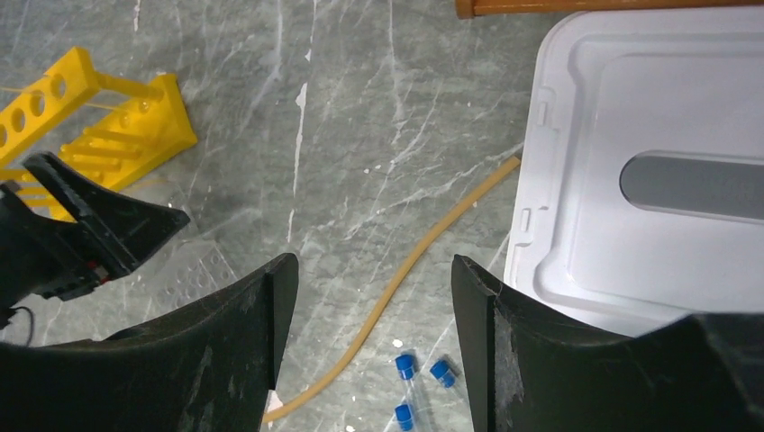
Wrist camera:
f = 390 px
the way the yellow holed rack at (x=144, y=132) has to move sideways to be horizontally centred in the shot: right.
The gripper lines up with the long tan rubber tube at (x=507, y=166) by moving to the right.
